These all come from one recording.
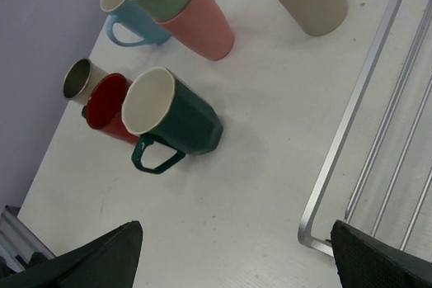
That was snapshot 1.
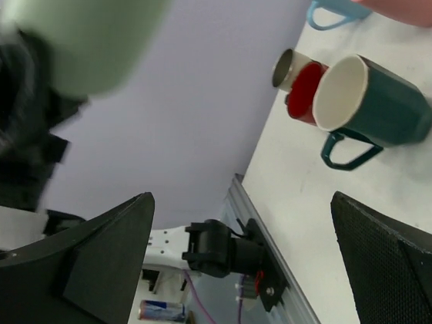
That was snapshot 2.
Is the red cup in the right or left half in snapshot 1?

left

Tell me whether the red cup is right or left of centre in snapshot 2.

right

